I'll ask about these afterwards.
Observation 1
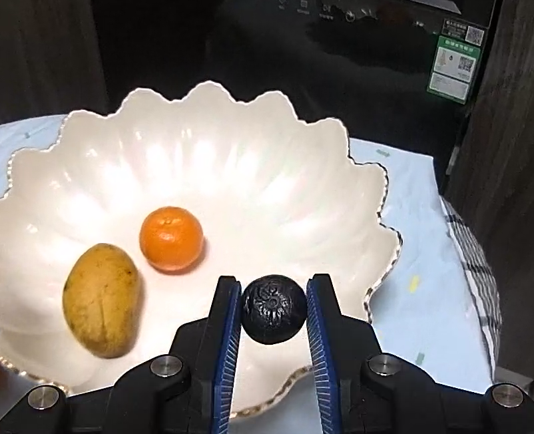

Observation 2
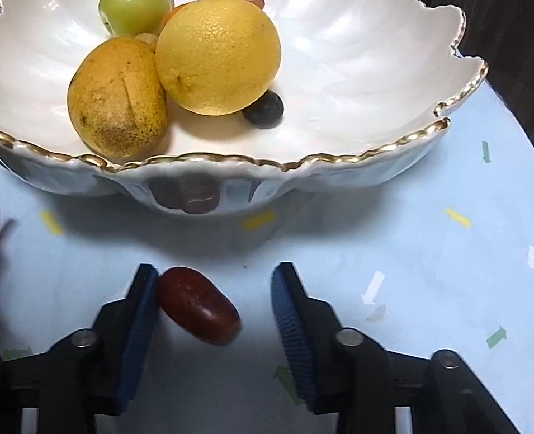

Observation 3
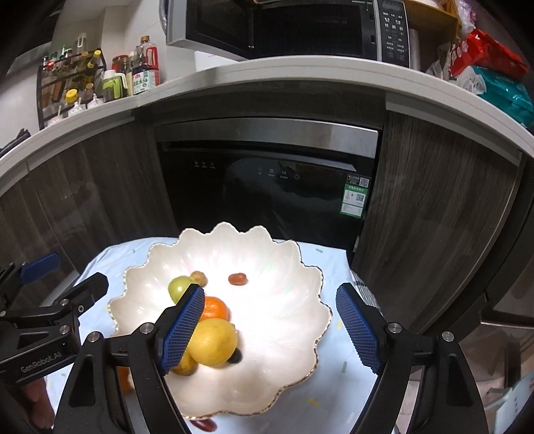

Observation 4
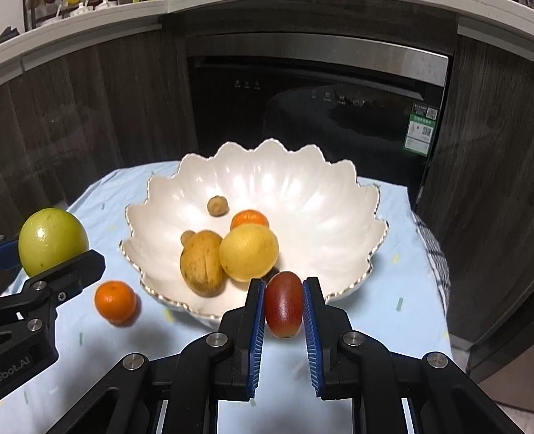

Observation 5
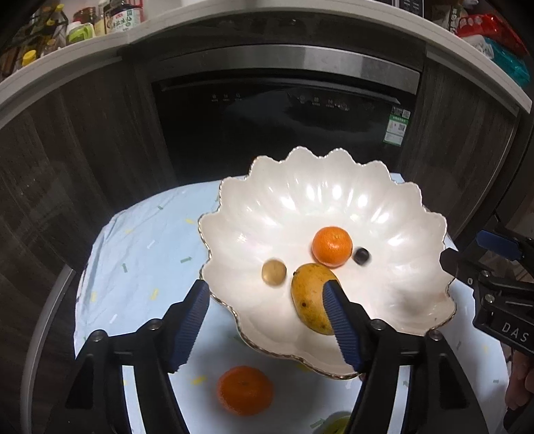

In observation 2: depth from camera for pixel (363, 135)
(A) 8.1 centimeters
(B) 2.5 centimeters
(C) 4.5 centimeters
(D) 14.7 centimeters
D

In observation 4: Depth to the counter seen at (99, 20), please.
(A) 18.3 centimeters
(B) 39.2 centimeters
B

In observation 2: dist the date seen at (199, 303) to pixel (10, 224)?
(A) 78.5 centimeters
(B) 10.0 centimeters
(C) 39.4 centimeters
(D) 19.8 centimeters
B

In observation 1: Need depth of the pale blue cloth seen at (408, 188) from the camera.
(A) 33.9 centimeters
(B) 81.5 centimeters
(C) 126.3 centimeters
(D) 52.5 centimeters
A

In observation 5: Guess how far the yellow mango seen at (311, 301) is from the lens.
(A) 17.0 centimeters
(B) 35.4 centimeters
A

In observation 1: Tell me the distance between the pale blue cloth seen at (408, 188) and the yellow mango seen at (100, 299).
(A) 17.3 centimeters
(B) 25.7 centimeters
B

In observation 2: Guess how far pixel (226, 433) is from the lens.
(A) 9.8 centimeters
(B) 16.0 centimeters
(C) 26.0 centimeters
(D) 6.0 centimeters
A

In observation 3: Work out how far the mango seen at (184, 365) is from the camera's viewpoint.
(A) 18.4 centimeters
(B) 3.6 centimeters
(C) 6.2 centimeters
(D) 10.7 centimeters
A

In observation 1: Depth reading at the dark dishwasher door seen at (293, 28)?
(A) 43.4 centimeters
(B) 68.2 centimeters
A

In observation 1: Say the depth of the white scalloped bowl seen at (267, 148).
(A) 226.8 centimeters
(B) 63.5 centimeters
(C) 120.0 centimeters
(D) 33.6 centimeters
D

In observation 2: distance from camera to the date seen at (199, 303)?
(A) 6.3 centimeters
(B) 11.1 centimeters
B

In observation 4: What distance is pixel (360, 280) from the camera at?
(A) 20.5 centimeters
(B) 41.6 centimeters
A

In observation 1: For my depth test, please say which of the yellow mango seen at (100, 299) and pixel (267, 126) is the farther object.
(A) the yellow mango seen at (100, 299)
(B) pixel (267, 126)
B

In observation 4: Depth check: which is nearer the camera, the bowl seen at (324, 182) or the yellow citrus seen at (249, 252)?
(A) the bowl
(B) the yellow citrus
B

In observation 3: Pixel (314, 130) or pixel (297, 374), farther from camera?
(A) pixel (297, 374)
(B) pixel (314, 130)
B

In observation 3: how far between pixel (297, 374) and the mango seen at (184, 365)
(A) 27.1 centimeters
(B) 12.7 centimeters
B

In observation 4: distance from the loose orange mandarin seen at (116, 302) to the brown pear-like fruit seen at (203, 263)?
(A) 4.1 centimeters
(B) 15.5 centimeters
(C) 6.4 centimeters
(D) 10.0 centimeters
D

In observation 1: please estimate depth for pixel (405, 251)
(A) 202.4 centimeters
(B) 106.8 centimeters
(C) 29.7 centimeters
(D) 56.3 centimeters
C

